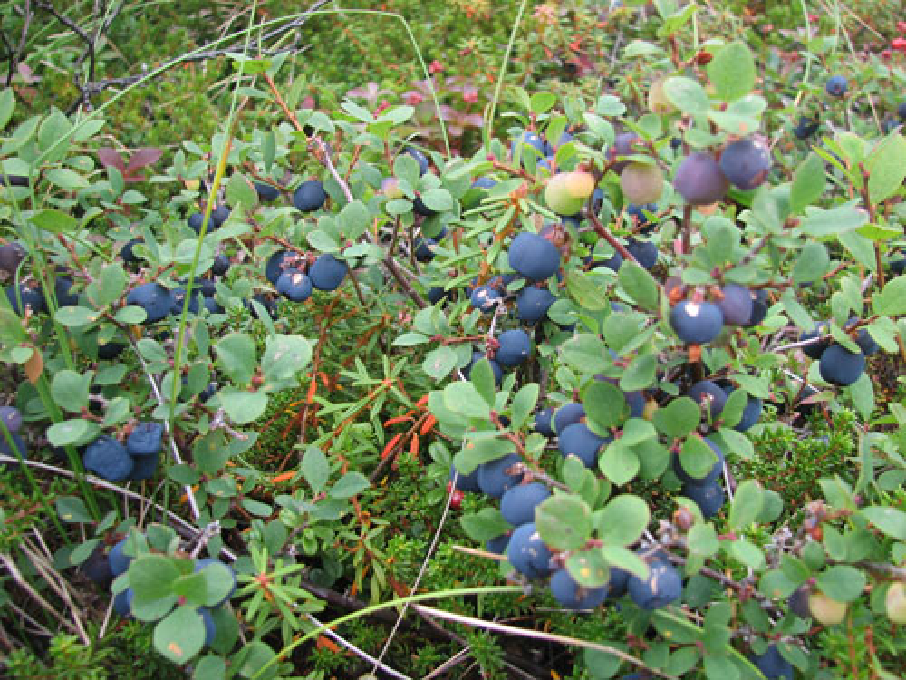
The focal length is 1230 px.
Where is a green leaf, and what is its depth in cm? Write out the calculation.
Position in the image: (832, 220)
Opposite edges: (799, 225), (867, 214)
Span in pixels = √((867 - 799)² + (225 - 214)²) = 69 px
True span ≈ 1.3 cm
Depth = focal length · true span / span in pixels = 1230 · 1.3 / 69 = 23.2 cm
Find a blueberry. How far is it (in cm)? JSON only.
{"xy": [575, 592], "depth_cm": 22.2}
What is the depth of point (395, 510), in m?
0.308
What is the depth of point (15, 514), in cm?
26.7
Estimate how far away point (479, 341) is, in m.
0.308
